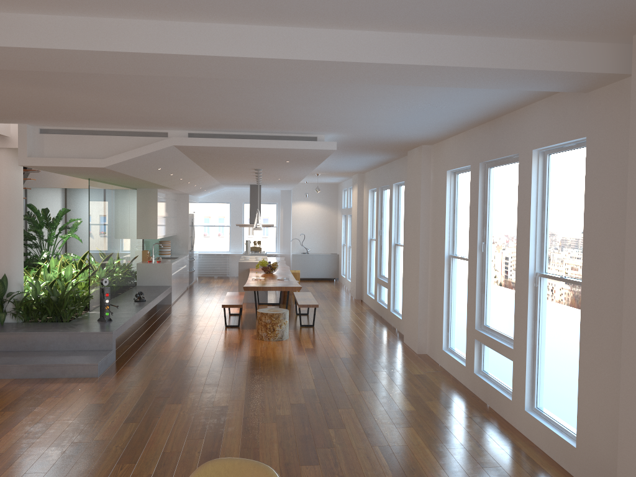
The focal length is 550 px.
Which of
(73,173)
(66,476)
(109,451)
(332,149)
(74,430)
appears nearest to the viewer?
(66,476)

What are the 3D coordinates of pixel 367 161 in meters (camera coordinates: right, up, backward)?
(0.82, 1.29, -9.16)

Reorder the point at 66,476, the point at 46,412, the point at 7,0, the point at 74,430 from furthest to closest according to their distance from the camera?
1. the point at 46,412
2. the point at 74,430
3. the point at 66,476
4. the point at 7,0

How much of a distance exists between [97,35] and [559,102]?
10.3ft

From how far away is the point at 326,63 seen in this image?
10.1 feet

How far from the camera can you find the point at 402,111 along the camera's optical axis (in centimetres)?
485

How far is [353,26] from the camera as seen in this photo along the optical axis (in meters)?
2.97

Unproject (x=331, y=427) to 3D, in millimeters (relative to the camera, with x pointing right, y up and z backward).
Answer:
(113, -1588, -4640)

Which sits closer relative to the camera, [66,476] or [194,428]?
[66,476]

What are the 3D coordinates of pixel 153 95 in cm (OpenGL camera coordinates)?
(-130, 113, -434)

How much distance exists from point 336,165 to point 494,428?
6213 millimetres

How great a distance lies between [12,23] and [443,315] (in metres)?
5.22

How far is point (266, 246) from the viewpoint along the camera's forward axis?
637 inches

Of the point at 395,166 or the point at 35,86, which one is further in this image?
the point at 395,166

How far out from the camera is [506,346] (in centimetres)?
486

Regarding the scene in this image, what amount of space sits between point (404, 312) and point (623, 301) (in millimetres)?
4612

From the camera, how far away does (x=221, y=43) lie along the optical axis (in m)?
2.97

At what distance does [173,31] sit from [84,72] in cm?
78

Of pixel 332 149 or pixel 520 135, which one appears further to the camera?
pixel 332 149

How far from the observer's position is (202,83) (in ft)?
12.9

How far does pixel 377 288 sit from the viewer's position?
10.3 m

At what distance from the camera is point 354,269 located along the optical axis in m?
12.1

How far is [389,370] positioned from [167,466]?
315cm
